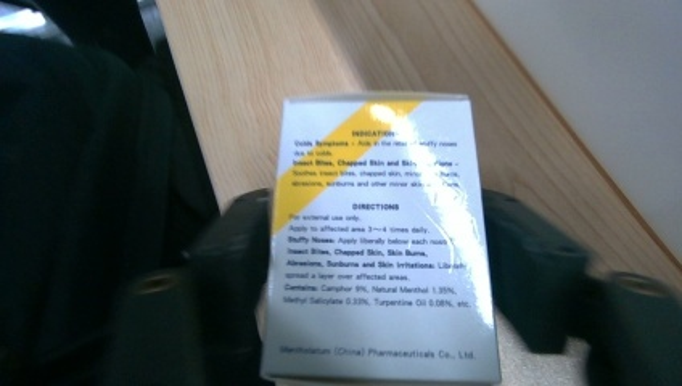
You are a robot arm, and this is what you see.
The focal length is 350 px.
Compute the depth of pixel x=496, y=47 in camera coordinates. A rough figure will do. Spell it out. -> Fourteen centimetres.
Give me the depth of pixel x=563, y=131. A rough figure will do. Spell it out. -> Thirteen centimetres.
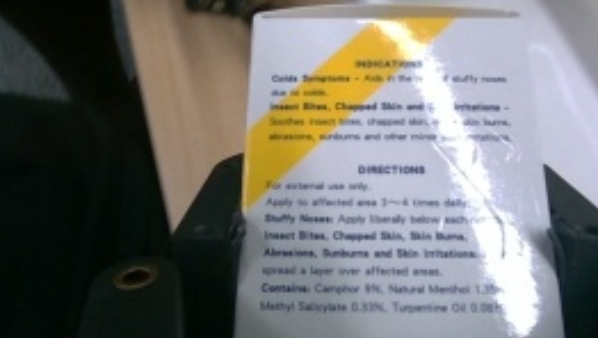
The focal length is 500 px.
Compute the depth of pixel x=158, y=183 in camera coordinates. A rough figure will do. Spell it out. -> Thirty-three centimetres.
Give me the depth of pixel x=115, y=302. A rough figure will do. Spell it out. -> Seven centimetres.
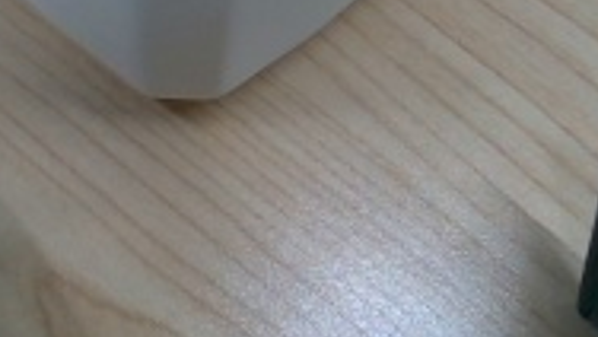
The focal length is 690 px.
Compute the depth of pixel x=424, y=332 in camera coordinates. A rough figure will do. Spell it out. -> Ten centimetres.
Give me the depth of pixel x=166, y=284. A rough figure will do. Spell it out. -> Ten centimetres.
